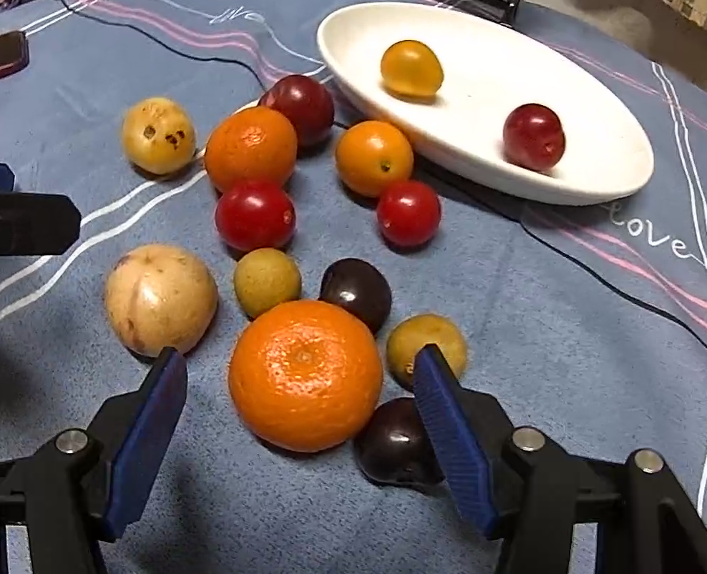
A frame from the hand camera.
Q: Tell me the distance from the camera to pixel 484,147.
[A] 87 millimeters
[B] 252 millimeters
[C] 124 millimeters
[D] 176 millimeters
A: B
Q: distance from pixel 654,106 to pixel 122,154?
[A] 495 millimeters
[B] 839 millimeters
A: A
Q: Straight-line distance, pixel 14,206 to pixel 59,339?
[A] 205 millimeters
[B] 64 millimeters
[C] 115 millimeters
A: B
Q: Depth check: is pixel 187,345 in front of pixel 122,154 from the camera's point of view?
[A] Yes
[B] No
A: A
